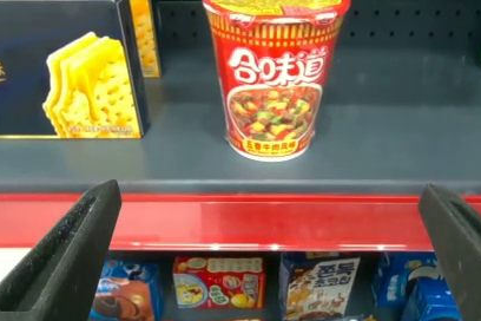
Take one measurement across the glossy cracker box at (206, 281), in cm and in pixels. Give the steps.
Physical size: about 14.7 cm
Edges: (174, 281), (264, 283)
Size in the image = sqrt((264 - 174)^2 + (283 - 281)^2) = 90 px
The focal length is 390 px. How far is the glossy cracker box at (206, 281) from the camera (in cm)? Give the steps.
Depth = focal length * physical size / size in the image = 390 * 14.7 / 90 = 63.7 cm
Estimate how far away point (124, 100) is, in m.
0.292
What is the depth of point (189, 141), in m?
0.310
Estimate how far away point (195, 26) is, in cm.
44.6
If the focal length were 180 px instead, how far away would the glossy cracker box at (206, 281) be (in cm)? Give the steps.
Depth = focal length * physical size / size in the image = 180 * 14.7 / 90 = 29.4 cm
